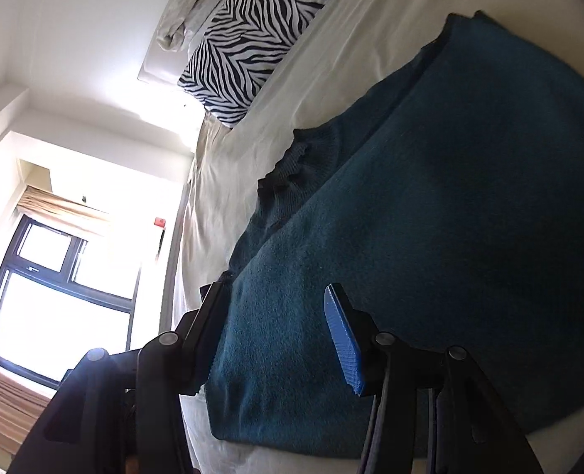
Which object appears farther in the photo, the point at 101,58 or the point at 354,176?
the point at 101,58

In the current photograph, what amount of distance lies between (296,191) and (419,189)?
0.527 ft

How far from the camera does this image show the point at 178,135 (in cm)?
186.8

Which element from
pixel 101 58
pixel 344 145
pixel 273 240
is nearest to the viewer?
pixel 344 145

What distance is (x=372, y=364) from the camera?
0.072m

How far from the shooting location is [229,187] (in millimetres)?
564

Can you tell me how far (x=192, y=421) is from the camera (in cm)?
39.4

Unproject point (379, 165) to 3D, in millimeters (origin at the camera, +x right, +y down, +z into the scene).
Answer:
(68, -55, 186)

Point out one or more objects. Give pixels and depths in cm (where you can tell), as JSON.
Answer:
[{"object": "bright window", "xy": [53, 284]}, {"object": "sweater", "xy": [448, 213], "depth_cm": 12.9}]

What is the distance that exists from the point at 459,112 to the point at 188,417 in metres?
0.642

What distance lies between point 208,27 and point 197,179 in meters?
0.658

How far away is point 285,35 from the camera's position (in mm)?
481

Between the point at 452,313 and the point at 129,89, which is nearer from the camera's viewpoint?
the point at 452,313

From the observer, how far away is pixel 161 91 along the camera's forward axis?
1.496 metres

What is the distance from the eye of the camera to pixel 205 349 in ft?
0.264

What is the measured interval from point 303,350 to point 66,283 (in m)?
2.876

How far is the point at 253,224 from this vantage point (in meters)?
0.365

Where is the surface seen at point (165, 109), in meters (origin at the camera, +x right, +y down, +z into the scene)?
(-0.975, -0.993, 1.639)
